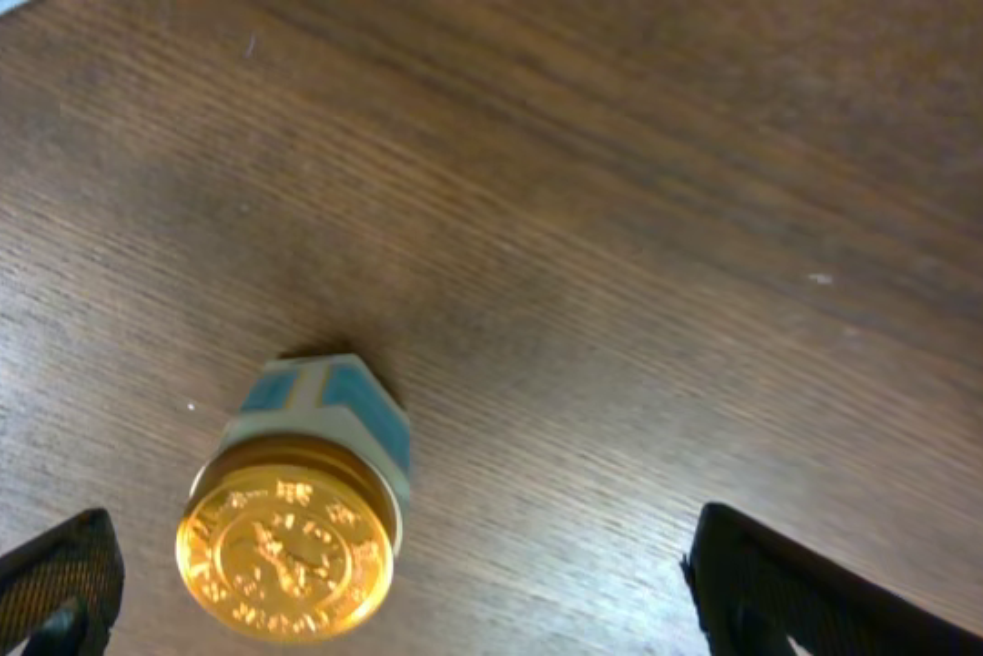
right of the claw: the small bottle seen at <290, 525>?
No.

